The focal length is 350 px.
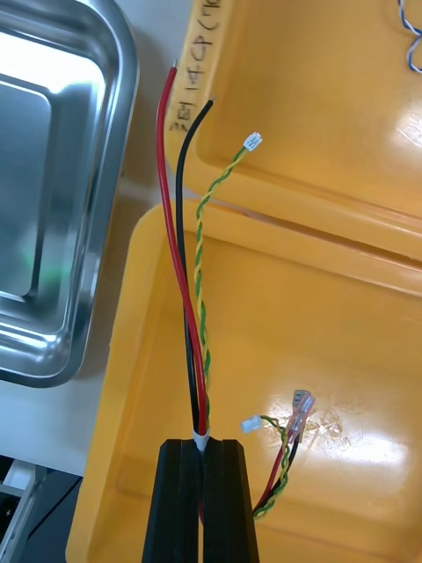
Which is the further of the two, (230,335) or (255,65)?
(230,335)

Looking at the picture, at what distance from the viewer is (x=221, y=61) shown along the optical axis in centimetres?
15.4

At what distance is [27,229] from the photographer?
248 mm

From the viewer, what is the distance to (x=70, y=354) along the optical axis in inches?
9.75

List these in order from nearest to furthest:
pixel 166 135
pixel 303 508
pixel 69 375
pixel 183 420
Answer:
pixel 166 135 < pixel 69 375 < pixel 183 420 < pixel 303 508

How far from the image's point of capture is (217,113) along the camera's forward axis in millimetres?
215

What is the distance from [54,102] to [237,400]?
0.254 meters

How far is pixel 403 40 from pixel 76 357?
0.288 m

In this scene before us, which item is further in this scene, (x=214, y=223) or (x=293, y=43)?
(x=293, y=43)

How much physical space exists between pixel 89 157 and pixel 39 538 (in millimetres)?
780

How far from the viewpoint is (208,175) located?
0.544 feet

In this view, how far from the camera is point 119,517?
1.001 feet

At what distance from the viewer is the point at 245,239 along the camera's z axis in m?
0.175

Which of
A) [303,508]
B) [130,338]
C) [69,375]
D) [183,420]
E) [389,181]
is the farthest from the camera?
[303,508]

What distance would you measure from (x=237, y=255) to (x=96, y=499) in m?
0.200

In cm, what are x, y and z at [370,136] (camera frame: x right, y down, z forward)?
(10.5, -9.1, 21.7)

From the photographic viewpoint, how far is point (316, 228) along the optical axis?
173 millimetres

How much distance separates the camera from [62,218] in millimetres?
244

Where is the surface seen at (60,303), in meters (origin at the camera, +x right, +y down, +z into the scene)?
(-0.110, 0.017, 0.266)

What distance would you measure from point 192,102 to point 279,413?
242 millimetres

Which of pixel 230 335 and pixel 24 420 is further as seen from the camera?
pixel 24 420

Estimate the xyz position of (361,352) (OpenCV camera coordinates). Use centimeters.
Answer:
(12.2, 5.5, 26.6)

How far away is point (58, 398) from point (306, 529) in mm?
266
